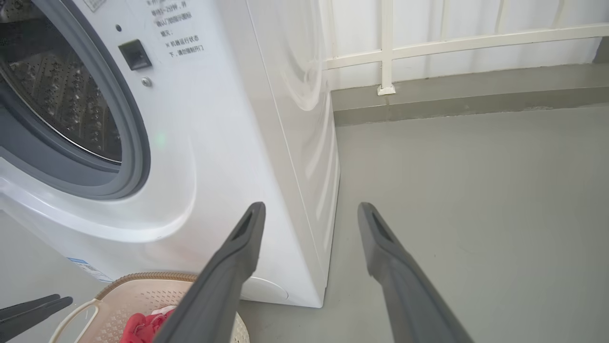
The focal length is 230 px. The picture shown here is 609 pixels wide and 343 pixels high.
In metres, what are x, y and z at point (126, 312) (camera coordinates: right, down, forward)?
(-0.354, 0.243, 0.455)

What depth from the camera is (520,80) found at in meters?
0.87

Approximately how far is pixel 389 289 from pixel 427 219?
22.76 inches

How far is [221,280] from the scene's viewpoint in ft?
0.23

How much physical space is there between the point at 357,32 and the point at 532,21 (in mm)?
661

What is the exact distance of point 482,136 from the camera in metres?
0.79

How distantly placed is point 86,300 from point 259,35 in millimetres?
799

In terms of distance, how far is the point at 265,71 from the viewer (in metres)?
0.22

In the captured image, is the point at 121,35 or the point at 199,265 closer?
the point at 121,35

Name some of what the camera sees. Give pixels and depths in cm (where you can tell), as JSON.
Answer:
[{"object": "steel drum", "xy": [62, 95]}, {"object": "white railing", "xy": [386, 48], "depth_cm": 93.2}]

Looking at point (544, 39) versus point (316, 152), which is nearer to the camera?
point (316, 152)

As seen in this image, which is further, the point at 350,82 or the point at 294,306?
the point at 350,82

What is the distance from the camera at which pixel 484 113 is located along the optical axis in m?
0.88

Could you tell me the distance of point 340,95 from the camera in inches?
43.95

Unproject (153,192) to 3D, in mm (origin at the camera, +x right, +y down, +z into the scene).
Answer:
(-209, 2, 323)

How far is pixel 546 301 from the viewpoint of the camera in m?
0.39

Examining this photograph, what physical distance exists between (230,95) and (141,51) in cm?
9.0

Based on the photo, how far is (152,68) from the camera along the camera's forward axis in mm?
203
